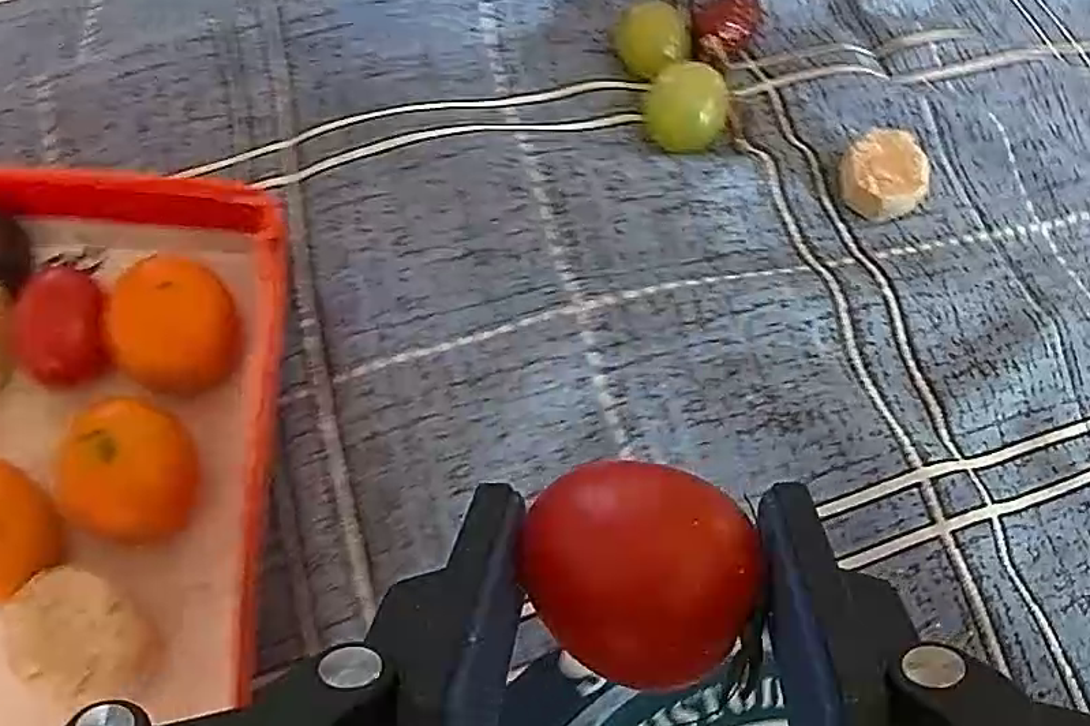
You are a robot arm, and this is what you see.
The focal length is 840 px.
**Question:** Moving straight at a fixed speed, which of the dark red fruit located at 730,19 or the red tomato located at 644,572 would take the camera fewer seconds to touch?
**Answer:** the red tomato

**Question:** Towing the dark red fruit located at 730,19 and the red tomato located at 644,572 away from the lens together, is the red tomato located at 644,572 the trailing one?
**Answer:** yes

